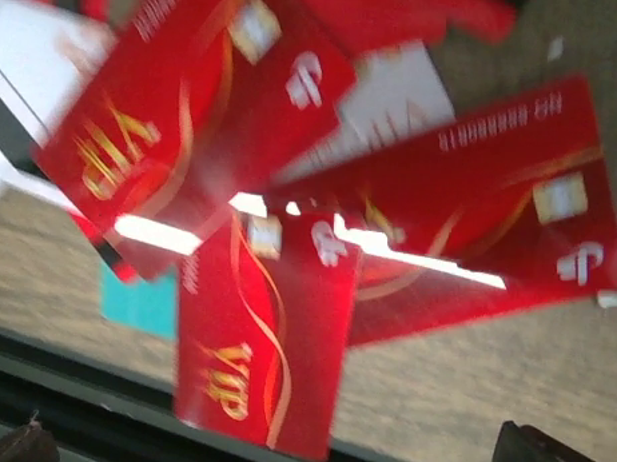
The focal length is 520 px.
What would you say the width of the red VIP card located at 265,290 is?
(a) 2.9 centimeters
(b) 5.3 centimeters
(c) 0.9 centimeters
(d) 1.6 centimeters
(b) 5.3 centimeters
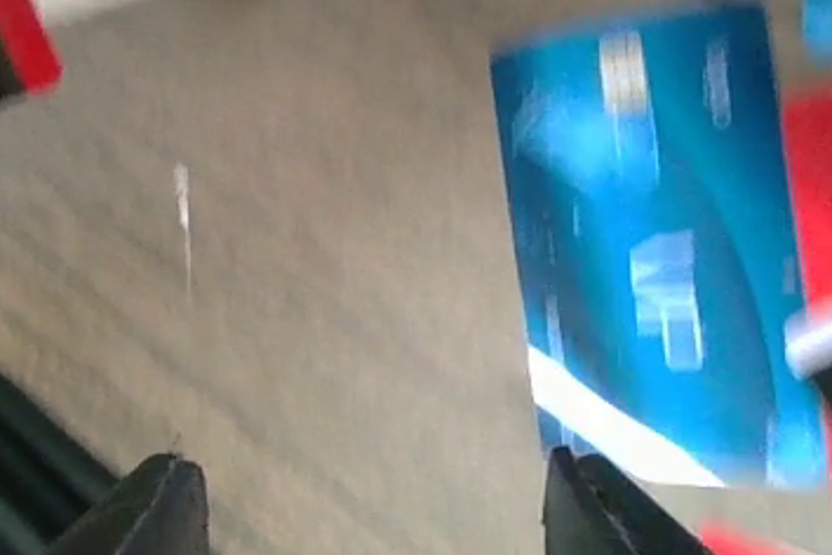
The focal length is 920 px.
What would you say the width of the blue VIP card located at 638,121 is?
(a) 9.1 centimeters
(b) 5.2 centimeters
(b) 5.2 centimeters
